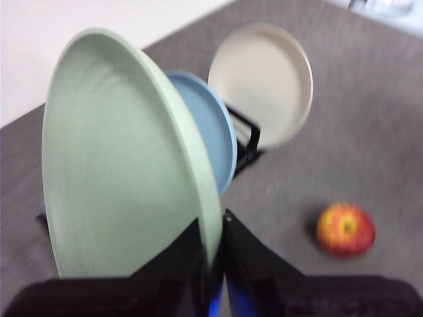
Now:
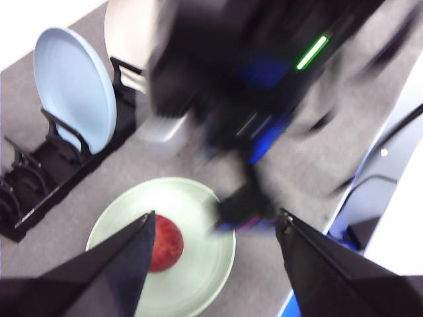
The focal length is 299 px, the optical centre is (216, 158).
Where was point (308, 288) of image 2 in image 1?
on the gripper
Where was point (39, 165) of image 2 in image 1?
hidden
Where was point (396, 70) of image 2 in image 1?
out of view
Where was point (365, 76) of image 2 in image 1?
out of view
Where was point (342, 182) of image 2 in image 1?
out of view
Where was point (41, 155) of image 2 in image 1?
hidden
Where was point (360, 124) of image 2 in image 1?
out of view
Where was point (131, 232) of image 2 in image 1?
on the gripper
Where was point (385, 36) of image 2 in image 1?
out of view
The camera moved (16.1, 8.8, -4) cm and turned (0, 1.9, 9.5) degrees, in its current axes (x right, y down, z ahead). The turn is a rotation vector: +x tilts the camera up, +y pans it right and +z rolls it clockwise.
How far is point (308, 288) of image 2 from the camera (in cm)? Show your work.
Same point in image 1: it moves with the camera, so can't triangulate
Depth by eye ≈ 7.7 cm
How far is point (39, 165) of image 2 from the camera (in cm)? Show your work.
Same point in image 1: hidden, so can't triangulate
Depth by eye ≈ 50.2 cm
